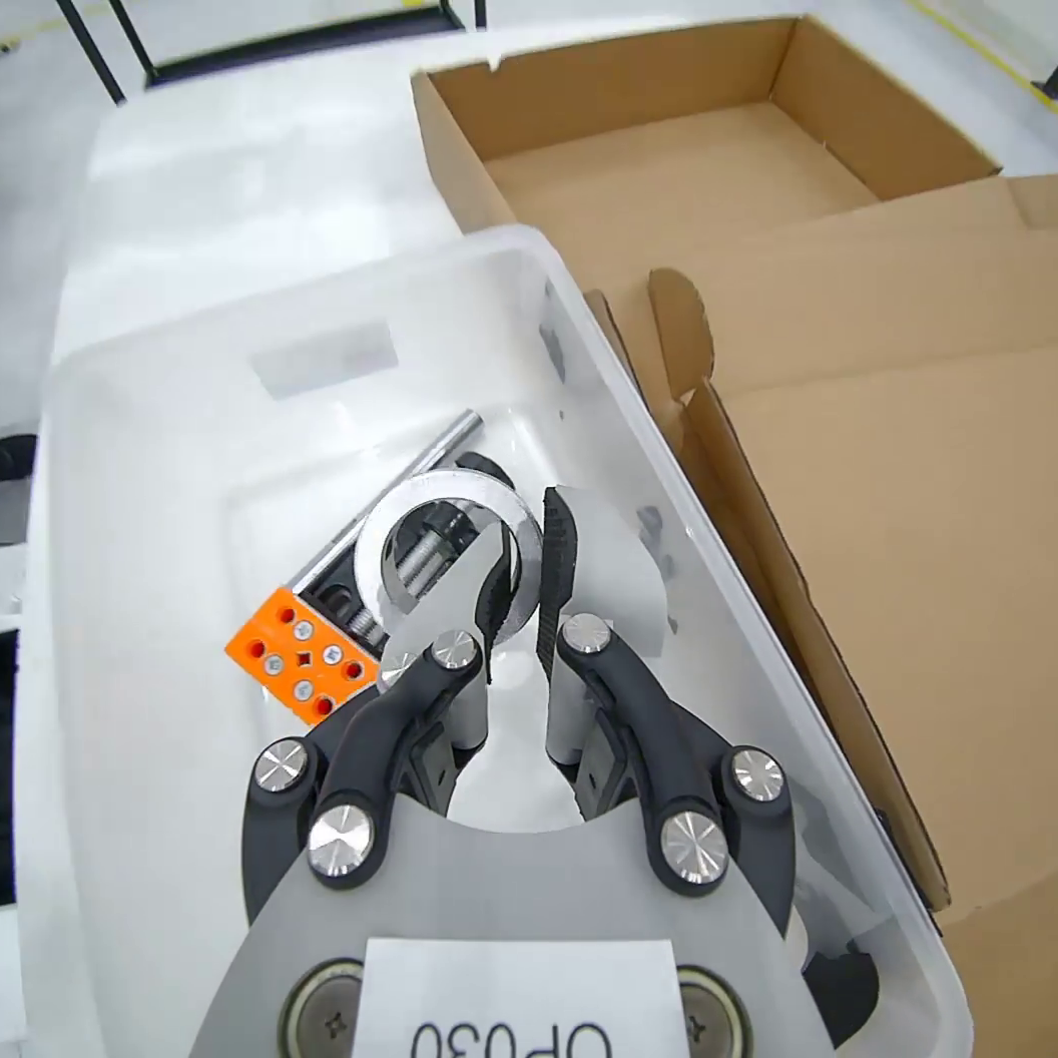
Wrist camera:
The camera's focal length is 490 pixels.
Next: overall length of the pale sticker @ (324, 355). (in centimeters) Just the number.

5.9

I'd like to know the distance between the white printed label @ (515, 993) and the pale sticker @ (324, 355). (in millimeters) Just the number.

225

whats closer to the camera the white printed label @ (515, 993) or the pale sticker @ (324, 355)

white printed label

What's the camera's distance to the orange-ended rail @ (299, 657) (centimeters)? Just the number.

18.1

